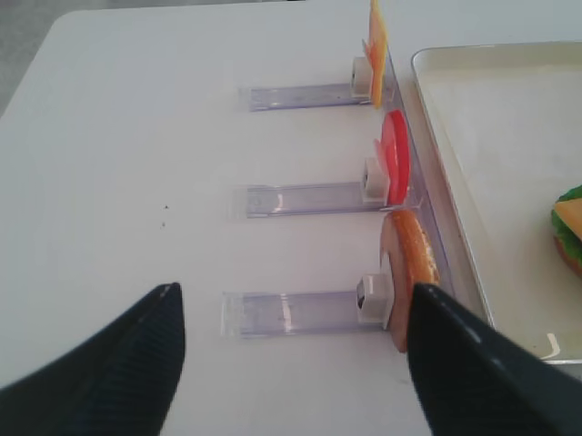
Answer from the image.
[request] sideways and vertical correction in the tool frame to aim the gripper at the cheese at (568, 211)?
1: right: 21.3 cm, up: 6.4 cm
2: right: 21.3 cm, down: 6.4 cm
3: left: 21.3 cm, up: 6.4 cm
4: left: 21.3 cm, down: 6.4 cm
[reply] 2: right: 21.3 cm, down: 6.4 cm
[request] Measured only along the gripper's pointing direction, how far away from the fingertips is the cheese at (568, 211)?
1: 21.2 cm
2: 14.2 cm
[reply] 1: 21.2 cm
